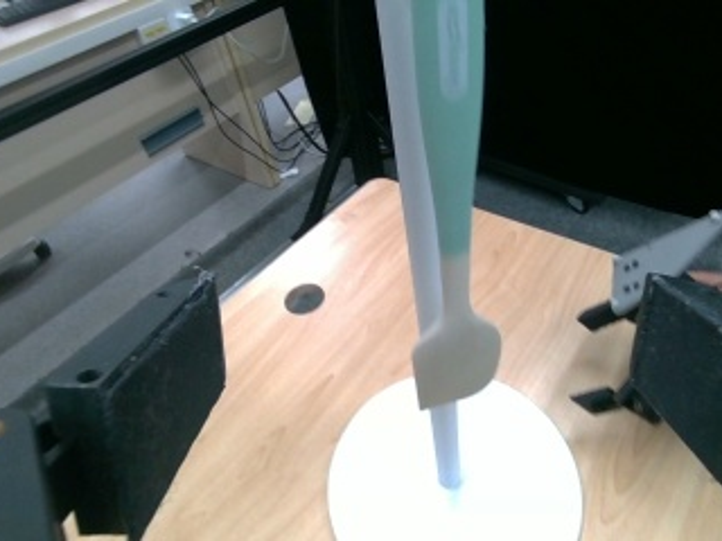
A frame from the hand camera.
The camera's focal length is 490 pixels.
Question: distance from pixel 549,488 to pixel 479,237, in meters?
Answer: 0.32 m

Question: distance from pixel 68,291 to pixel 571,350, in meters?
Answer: 1.63 m

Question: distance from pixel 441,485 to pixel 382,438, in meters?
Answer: 0.07 m

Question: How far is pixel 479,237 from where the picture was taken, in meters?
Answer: 0.63 m or so.

